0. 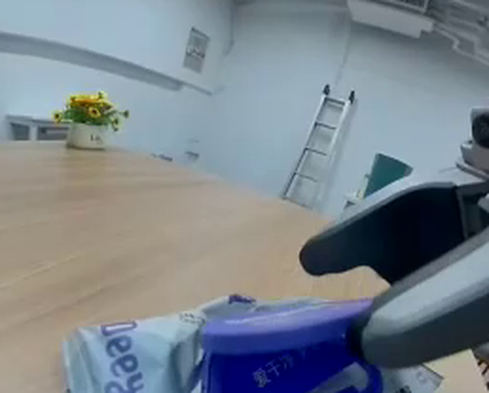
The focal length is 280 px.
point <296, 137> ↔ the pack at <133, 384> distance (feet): 14.1
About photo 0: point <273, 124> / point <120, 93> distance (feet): 6.9
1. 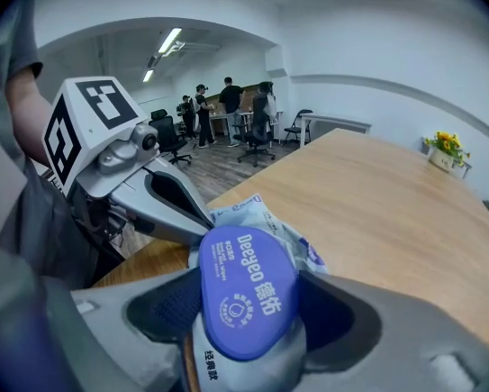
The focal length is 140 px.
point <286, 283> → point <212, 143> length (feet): 13.4
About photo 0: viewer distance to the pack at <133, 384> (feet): 0.3
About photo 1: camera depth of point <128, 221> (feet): 0.4
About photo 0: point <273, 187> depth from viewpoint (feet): 14.2
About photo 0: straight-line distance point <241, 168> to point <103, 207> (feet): 13.7
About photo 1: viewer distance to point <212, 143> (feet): 12.3
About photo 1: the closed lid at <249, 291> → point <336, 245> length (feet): 0.4
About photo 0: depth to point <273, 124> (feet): 14.2
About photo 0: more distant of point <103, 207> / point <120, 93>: point <120, 93>
